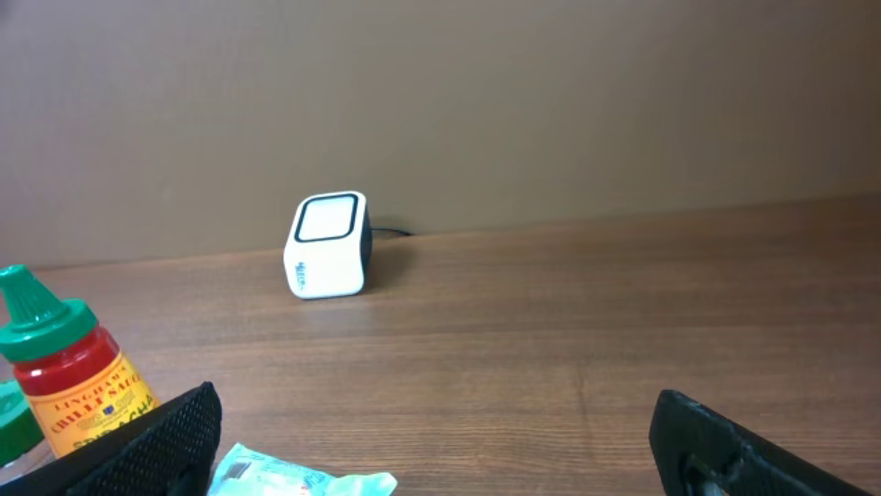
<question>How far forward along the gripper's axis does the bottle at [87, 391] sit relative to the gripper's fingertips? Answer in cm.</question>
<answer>10.8</answer>
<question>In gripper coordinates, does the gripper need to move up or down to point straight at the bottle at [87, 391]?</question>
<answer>down</answer>
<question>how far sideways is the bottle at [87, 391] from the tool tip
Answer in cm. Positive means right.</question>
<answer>-18.5</answer>
